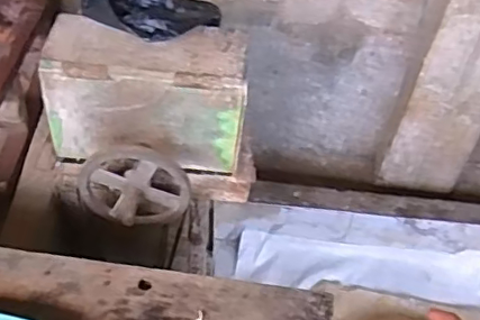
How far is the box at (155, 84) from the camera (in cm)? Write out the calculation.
Endpoints: (40, 90), (247, 90)
Physical span ≈ 37.7 cm
Span in the image = 247 - 40 = 207 px
Focal length ≈ 630 px
Distance = focal length · physical span / span in the image = 630 · 37.7 / 207 = 114.7 cm
